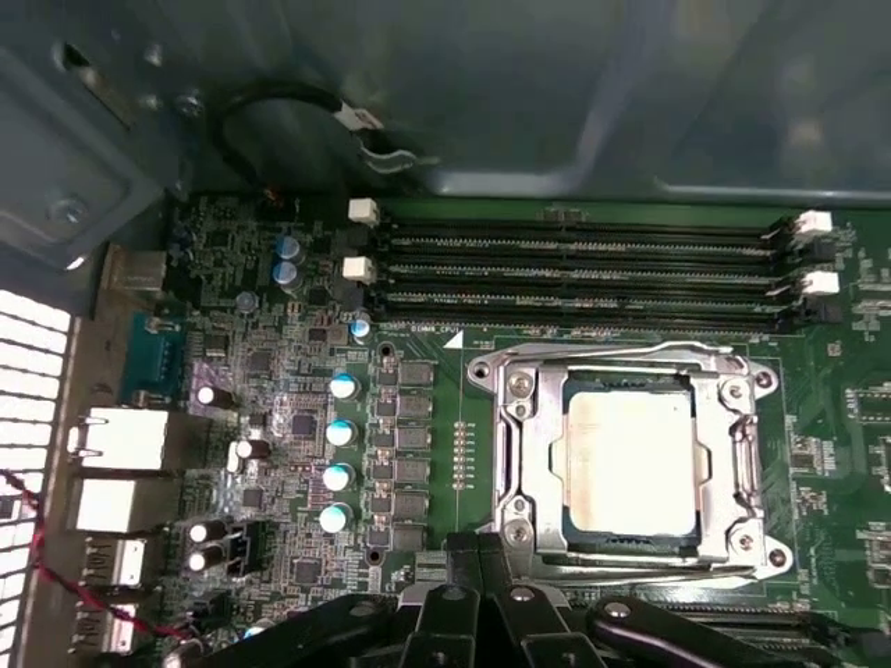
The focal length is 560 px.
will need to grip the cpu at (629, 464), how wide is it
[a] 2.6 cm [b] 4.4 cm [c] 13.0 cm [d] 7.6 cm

[b] 4.4 cm

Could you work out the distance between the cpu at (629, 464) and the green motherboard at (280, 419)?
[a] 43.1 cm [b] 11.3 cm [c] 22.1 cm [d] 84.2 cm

[b] 11.3 cm

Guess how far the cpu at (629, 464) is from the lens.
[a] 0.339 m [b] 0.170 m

[b] 0.170 m

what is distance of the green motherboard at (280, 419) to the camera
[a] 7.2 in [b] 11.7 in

[a] 7.2 in

